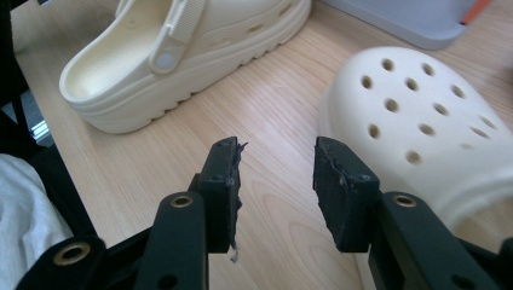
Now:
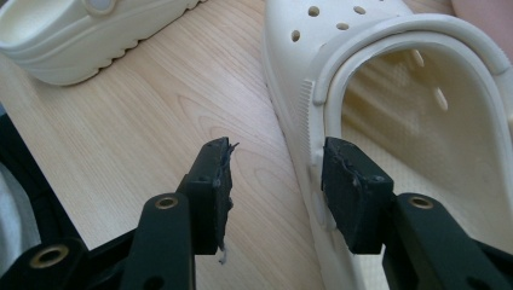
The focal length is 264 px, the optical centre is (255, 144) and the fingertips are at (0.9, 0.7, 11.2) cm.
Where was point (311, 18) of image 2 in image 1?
[390, 114]
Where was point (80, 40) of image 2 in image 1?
[140, 95]
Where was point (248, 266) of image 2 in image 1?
out of view
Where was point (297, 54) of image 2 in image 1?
[379, 155]
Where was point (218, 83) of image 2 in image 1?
[271, 147]
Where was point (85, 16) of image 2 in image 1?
[148, 74]
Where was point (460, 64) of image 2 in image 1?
out of view
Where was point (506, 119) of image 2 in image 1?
out of view
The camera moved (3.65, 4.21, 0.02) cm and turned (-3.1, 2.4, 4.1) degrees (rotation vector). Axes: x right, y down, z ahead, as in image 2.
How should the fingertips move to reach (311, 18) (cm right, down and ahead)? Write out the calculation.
Same point in image 1: (390, 114)
Lens distortion: small
Without the rotation = (390, 114) rotated by (3.1, -2.4, -4.1) degrees = (374, 91)
Parallax in y = 91 - 18 = 73 px
Pixels from centre = 91 - 144 = -53 px
Depth = (focal length × move down - pixels from centre × move ahead) / parallax = (264 × 4.21 - (-53) × 0.02) / 73 = (1111.44 - (-1.06)) / 73 = 1112.5 / 73 = 15.2 cm
Right of the camera = (x - centre x) × depth / focal length = (311 - 255) × 15.2 / 264 = 3.2 cm
Down from the camera = (y - centre y) × depth / focal length = (18 - 144) × 15.2 / 264 = -7.3 cm
Offset = (right, down, depth) - fingertips = (3.2, -7.3, 15.2) - (0.9, 0.7, 11.2) = (2.3, -8.0, 4.0) cm
Between the fingers? no
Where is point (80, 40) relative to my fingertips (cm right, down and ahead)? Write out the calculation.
Same point in image 1: (140, 95)
Lens distortion: small
Without the rotation = (140, 95) rotated by (3.1, -2.4, -4.1) degrees = (121, 88)
Parallax in y = 88 - 40 = 48 px
Pixels from centre = 88 - 144 = -56 px
Depth = (focal length × move down - pixels from centre × move ahead) / parallax = (264 × 4.21 - (-56) × 0.02) / 48 = (1111.44 - (-1.12)) / 48 = 1112.56 / 48 = 23.2 cm
Right of the camera ≈ -15.6 cm
Down from the camera ≈ -9.2 cm
Offset = (right, down, depth) - fingertips = (-15.6, -9.2, 23.2) - (0.9, 0.7, 11.2) = (-16.5, -9.9, 12.0) cm
Between the fingers? no
